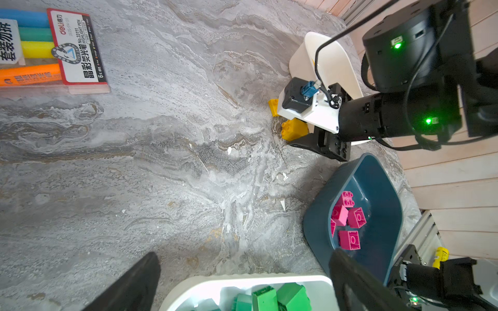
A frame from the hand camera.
From the jaws, how far left or right is the pink brick at (348,237)? Answer in a sentence.
Answer:
Relative to the jaws, the side-to-side position of the pink brick at (348,237) is 8.0 in to the right.
What is the remaining forward travel for the fingers to reach the highlighter pack? Answer in a sentence.
Answer:
Along where the gripper points, the separation between its tips and the highlighter pack is 6.1 in.
Q: in the gripper's own frame, how should the end effector translate to align with the highlighter pack? Answer in a sentence.
Answer:
Relative to where the gripper currently aims, the highlighter pack lies 8.1 in to the left and 3.7 in up.
Check whether the end effector's approach axis comes within 2 in of the white container at (241,283).
Answer:
no
How far does the hand need to go straight ahead to be even with the pink brick at (348,237)? Answer in a sentence.
Answer:
Looking down the gripper's axis, the fingertips are behind the pink brick at (348,237) by 6.8 in.
In the direction the gripper is pointing, how far off is the white container at (241,283)? Answer in a sentence.
Answer:
The remaining forward travel before the fingers are even with the white container at (241,283) is 1.8 in.
